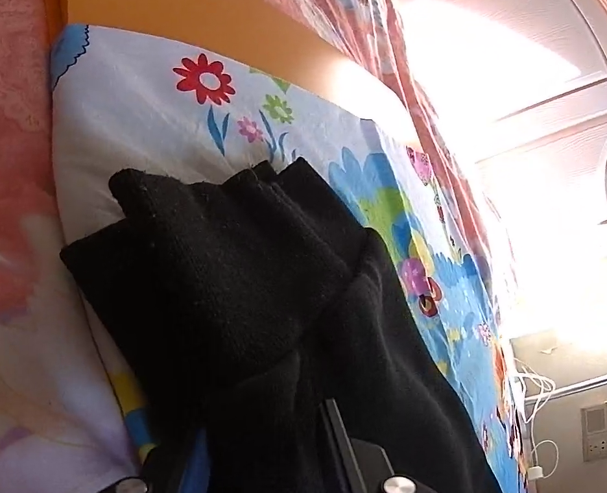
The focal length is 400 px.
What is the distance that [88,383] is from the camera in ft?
0.351

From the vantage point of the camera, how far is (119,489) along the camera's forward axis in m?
0.065

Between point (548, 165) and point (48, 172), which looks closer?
point (48, 172)

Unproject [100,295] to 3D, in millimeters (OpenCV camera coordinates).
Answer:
(-64, 14, 115)

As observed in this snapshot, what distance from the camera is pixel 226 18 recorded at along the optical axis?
24.8 cm

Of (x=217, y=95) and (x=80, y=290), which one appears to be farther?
(x=217, y=95)

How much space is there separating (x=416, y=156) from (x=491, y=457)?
1.305ft

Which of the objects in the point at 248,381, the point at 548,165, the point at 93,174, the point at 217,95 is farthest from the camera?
the point at 548,165

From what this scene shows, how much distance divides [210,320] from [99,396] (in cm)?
4.6

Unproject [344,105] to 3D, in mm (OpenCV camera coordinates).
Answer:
(40, -135, 363)

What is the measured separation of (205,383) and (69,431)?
0.045 meters

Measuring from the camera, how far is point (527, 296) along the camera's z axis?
89.2cm

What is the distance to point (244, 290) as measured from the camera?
0.126 m

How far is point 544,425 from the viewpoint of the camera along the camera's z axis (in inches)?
34.19

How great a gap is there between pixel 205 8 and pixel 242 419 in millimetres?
252

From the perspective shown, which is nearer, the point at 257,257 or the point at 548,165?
the point at 257,257

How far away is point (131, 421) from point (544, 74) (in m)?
1.095

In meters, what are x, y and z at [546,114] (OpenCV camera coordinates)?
(0.600, -0.350, 0.824)

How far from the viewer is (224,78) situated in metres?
0.214

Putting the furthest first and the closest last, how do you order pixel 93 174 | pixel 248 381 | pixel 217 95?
pixel 217 95 → pixel 93 174 → pixel 248 381

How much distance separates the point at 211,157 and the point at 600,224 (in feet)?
3.131

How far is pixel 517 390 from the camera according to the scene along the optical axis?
80.2 cm

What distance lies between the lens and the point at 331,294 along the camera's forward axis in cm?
15.3
